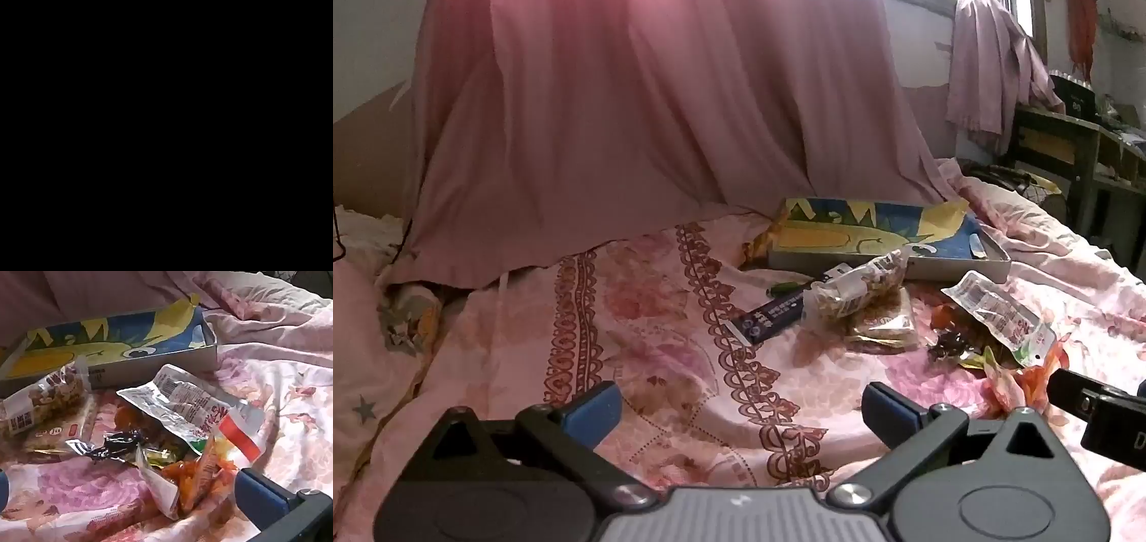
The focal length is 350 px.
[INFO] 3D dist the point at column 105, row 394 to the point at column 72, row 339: 24 cm.
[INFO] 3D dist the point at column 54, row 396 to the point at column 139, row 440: 12 cm.
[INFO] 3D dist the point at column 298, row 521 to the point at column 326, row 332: 49 cm.
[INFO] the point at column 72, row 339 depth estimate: 66 cm.
